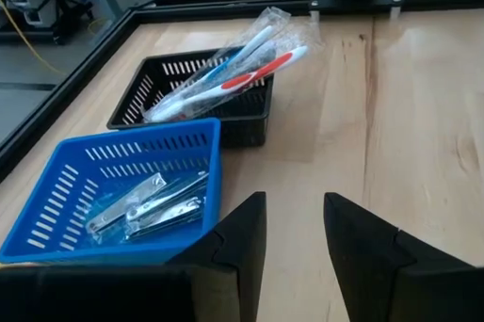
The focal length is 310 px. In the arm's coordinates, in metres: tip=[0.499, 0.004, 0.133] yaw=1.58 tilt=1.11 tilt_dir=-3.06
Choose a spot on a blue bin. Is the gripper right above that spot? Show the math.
Blue bin: pixel (100, 163)
Where the gripper would land: (314, 318)
Gap right in the picture ≈ -0.192 m
Gap up in the picture ≈ 0.136 m
Picture right, in the arm's axes = (cos(yaw), sin(yaw)) = (cos(1.58), sin(1.58)) = (-0.009, 1.000)
Picture up, in the arm's axes = (-sin(yaw), cos(yaw)) = (-1.000, -0.009)
Move = gap right × picture right + gap up × picture up = -0.192 × (-0.009, 1.000) + 0.136 × (-1.000, -0.009) = (-0.134, -0.193) m
Goal = tip + move = (0.499, 0.004) + (-0.134, -0.193) = (0.365, -0.189) m
Length of the move = √((-0.134)² + (-0.193)²) = 0.235 m
Lined up (within 0.02 m)? 0.235 ≥ 0.02, so no
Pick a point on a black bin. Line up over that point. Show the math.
Black bin: pixel (165, 71)
Where the gripper would land: (314, 318)
Gap right in the picture ≈ -0.145 m
Gap up in the picture ≈ 0.252 m
Picture right, in the arm's axes = (cos(yaw), sin(yaw)) = (cos(1.58), sin(1.58)) = (-0.009, 1.000)
Picture up, in the arm's axes = (-sin(yaw), cos(yaw)) = (-1.000, -0.009)
Move = gap right × picture right + gap up × picture up = -0.145 × (-0.009, 1.000) + 0.252 × (-1.000, -0.009) = (-0.251, -0.147) m
Goal = tip + move = (0.499, 0.004) + (-0.251, -0.147) = (0.248, -0.143) m
Length of the move = √((-0.251)² + (-0.147)²) = 0.291 m
Already lined up (within 0.02 m)? 0.291 ≥ 0.02, so no
